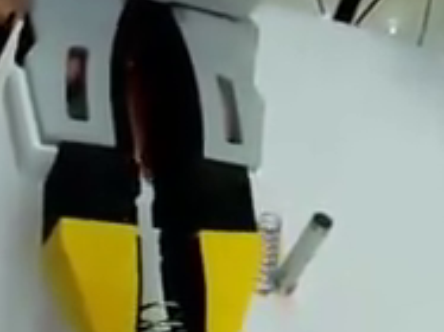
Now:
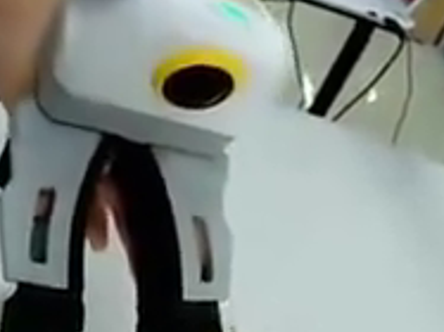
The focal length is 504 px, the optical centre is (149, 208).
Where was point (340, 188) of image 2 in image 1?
[371, 86]
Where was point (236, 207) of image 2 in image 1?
[267, 106]
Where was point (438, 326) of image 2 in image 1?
out of view
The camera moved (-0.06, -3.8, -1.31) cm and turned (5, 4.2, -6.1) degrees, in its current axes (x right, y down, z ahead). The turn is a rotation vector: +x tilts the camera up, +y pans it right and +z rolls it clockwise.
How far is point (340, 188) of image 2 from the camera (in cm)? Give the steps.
Match in image 1: (371, 86)
Lens distortion: too large to triangulate
Estimated depth ≈ 49.7 cm
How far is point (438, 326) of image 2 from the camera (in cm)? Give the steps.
Match in image 1: out of view, so can't triangulate
Estimated depth ≈ 39.2 cm
